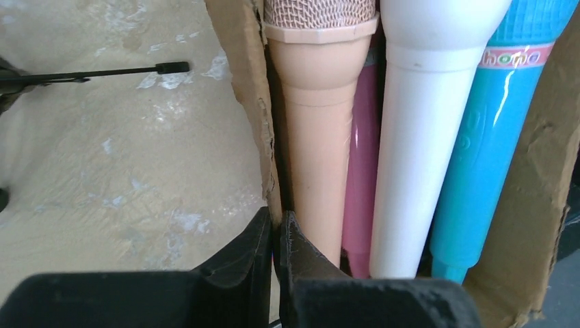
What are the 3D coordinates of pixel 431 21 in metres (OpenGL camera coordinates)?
(0.048, 0.050, -0.103)

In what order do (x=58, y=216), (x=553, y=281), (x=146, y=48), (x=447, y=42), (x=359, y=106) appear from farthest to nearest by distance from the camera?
(x=553, y=281) → (x=58, y=216) → (x=146, y=48) → (x=359, y=106) → (x=447, y=42)

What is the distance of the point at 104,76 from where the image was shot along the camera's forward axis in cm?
21.6

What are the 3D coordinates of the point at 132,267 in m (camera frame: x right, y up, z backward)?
(-0.148, -0.094, -0.268)

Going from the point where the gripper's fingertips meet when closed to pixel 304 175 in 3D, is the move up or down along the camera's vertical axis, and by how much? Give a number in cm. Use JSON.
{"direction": "up", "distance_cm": 1.9}

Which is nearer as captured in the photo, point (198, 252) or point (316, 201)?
point (316, 201)

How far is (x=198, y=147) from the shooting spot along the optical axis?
245mm

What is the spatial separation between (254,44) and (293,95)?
2.8 cm

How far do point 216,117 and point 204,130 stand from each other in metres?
0.015

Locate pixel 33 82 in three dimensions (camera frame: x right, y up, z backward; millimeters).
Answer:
(-174, 55, -195)

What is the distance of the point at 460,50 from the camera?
0.356 ft

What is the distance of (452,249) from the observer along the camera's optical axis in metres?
0.183

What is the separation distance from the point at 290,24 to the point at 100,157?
20.1cm

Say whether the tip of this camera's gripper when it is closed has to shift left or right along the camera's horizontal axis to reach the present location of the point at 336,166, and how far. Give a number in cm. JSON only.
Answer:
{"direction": "right", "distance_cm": 2.9}

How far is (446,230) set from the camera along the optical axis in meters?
0.181

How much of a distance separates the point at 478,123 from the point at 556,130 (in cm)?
4.5

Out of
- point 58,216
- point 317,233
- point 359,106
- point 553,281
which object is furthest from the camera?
point 553,281

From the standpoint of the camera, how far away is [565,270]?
37.1 centimetres

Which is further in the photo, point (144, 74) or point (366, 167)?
point (144, 74)

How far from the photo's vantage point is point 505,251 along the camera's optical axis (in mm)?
190

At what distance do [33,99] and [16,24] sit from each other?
4.9cm

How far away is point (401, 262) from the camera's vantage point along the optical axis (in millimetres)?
172

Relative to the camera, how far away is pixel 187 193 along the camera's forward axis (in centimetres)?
25.6

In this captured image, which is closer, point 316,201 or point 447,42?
point 447,42

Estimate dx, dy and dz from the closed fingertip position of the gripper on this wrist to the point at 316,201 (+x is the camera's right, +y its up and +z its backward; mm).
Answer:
(19, 5, -10)

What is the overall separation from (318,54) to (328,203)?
0.078 meters

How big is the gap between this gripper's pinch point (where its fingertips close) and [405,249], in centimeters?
7.7
